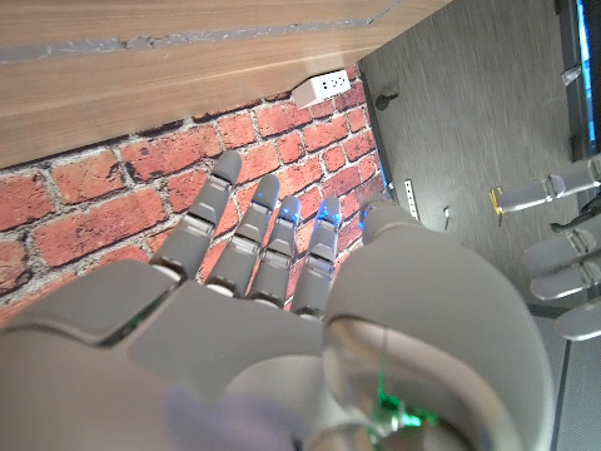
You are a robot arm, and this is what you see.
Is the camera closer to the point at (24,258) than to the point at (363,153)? yes
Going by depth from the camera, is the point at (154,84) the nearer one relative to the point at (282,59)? yes
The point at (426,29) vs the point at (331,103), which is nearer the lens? the point at (331,103)
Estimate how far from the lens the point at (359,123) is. 35.1 inches
